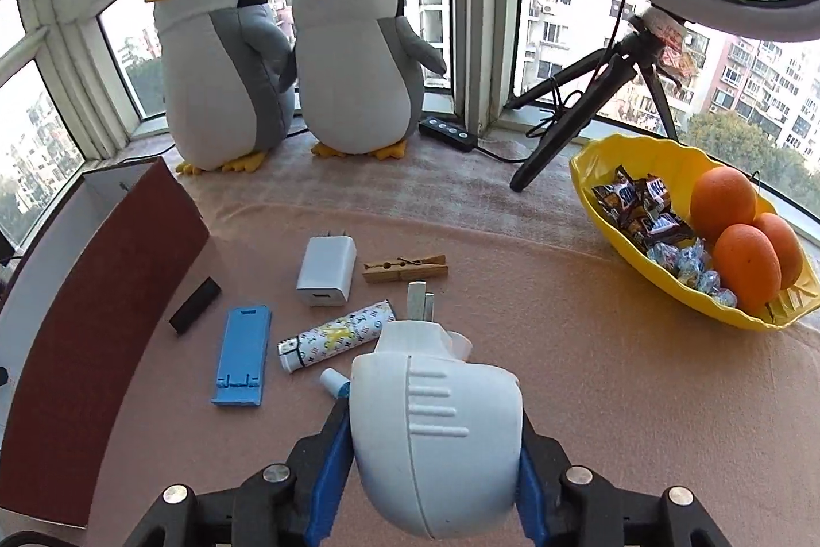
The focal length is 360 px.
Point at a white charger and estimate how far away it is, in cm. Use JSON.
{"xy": [324, 280], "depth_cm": 23.5}
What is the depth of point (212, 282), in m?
0.249
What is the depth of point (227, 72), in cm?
26.1
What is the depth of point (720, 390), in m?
0.200
